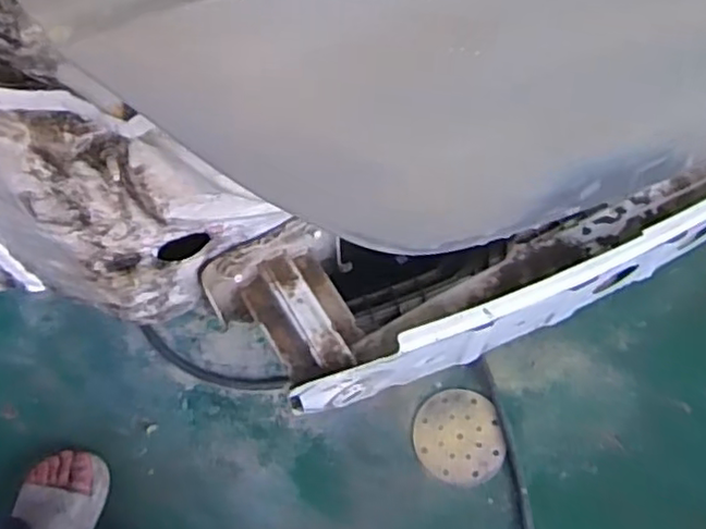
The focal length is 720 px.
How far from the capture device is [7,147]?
1.418 ft

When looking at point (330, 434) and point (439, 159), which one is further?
point (330, 434)

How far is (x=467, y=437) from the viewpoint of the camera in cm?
109.0

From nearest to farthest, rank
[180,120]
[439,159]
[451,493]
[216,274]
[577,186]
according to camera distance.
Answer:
[180,120]
[439,159]
[577,186]
[216,274]
[451,493]

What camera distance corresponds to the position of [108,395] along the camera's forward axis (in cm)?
111.8

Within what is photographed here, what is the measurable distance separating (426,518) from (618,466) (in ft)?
0.993

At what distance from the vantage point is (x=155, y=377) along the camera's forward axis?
113.4 centimetres

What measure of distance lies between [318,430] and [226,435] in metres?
0.142

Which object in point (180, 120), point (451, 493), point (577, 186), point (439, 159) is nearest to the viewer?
point (180, 120)

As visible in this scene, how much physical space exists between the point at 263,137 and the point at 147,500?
3.086 feet

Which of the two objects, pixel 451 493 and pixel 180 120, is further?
pixel 451 493

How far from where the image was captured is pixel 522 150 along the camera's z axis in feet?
0.925

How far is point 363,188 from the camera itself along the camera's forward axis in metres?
0.271

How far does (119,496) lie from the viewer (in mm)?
1054

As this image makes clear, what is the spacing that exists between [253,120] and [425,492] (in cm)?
92.6

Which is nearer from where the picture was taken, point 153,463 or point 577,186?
point 577,186

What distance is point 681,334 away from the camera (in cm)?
116.4

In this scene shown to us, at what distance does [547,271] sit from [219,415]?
0.635 metres

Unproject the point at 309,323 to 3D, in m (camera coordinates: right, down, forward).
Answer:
(-0.039, 0.053, 0.644)

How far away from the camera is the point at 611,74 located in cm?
27.1

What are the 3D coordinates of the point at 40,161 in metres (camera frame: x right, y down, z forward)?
(-0.194, -0.064, 0.444)

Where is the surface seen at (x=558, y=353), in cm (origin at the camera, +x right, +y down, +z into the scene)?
(32.9, 14.2, 114.6)

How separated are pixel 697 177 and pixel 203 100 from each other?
2.078 feet
